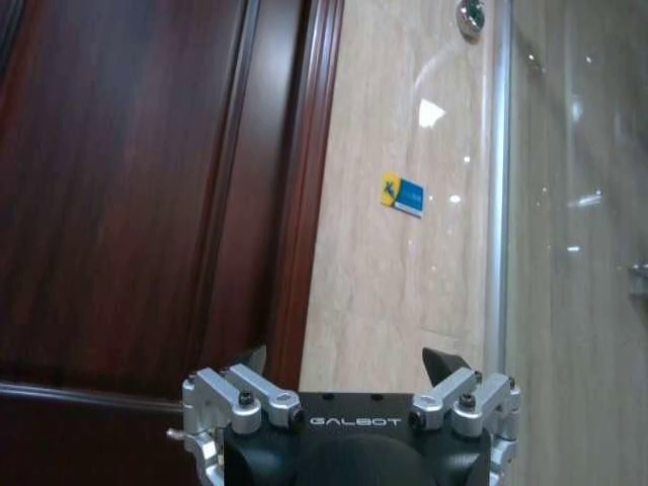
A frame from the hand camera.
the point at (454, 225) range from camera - 864 mm
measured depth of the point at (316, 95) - 745 mm
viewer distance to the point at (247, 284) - 743 mm
